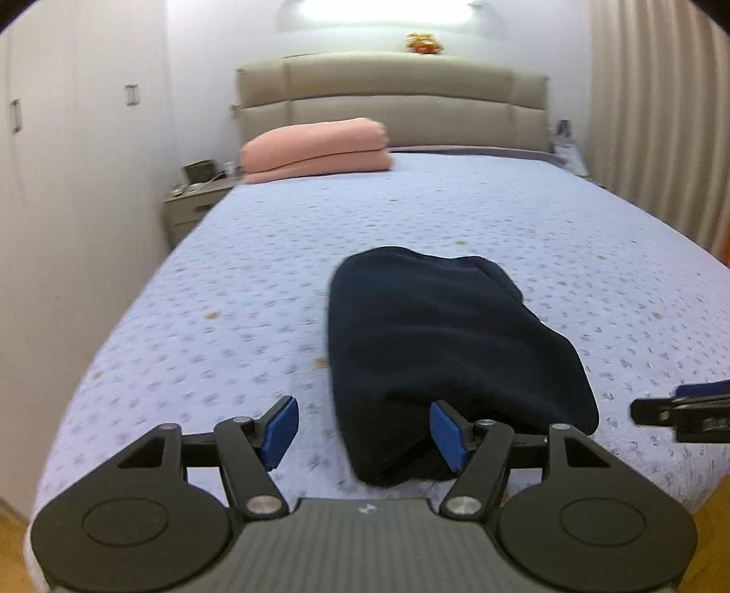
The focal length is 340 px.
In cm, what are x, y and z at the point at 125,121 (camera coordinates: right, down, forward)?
(-119.1, -99.0, 115.5)

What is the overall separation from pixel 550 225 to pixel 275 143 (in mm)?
1080

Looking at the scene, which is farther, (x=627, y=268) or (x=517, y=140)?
(x=517, y=140)

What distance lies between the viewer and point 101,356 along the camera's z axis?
16.16 inches

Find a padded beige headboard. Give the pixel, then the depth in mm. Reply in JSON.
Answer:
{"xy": [392, 91], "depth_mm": 1597}

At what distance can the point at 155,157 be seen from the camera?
1.532 metres

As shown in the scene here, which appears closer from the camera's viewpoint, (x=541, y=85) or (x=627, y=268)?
(x=627, y=268)

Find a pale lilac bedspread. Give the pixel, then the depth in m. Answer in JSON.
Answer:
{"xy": [227, 283], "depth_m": 0.567}

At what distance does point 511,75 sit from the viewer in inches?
61.51

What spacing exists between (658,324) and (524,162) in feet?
4.971

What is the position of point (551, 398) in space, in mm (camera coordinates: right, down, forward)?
(159, 67, 256)

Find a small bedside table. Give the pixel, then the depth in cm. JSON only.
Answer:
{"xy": [191, 205], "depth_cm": 166.5}

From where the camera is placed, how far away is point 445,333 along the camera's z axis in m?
0.287

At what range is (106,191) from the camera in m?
1.117

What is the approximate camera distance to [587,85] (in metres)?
1.694

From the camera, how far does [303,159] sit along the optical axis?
1.259m

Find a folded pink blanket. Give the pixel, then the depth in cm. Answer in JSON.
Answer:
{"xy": [315, 151], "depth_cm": 124.7}

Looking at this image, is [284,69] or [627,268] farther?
[284,69]

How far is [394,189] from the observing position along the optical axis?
3.457 ft

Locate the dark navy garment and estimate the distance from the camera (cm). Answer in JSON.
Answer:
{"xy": [437, 346], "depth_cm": 27.0}

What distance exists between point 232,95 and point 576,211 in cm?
197.4

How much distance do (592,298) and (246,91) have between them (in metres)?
1.907
